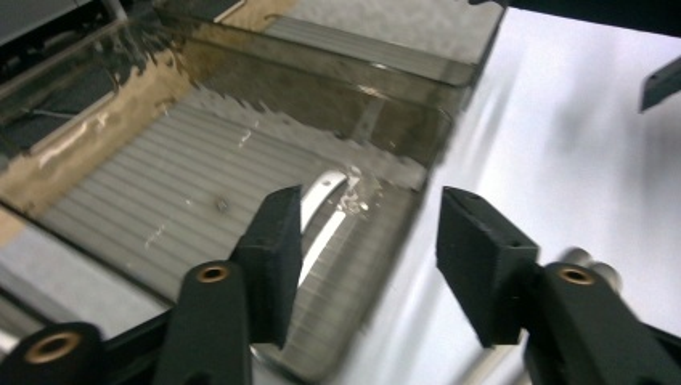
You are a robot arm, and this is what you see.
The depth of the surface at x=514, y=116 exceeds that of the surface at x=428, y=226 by 6.4 cm.
